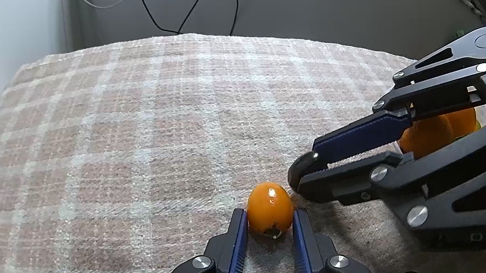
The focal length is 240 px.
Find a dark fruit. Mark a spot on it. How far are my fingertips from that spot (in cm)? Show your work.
Where the fingertips would meet: at (270, 216), depth ≈ 13.1 cm
Dark fruit: at (299, 169), depth ≈ 13.3 cm
Forward = object depth - fingertip depth = 13.3 - 13.1 = 0.2 cm
Right of the fingertips ≈ 1.6 cm
Down from the fingertips ≈ -2.6 cm
Total distance = sqrt(forward^2 + right^2 + down^2) = sqrt(0.2^2 + 1.6^2 + (-2.6)^2) = 3.1 cm
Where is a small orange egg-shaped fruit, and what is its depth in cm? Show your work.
Location: (269, 211)
Opposite edges: (263, 234), (277, 184)
Size in the image = sqrt((277 - 263)^2 + (234 - 184)^2) = 52 px
Actual size ≈ 2.6 cm
Distance = focal length * actual size / size in the image = 240 * 2.6 / 52 = 12.0 cm
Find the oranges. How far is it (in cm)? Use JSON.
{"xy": [429, 135], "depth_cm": 12.3}
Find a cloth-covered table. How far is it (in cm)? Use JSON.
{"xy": [116, 127], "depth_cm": 14.8}
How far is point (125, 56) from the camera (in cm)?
20.2
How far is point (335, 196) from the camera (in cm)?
10.4
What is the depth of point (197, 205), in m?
0.129
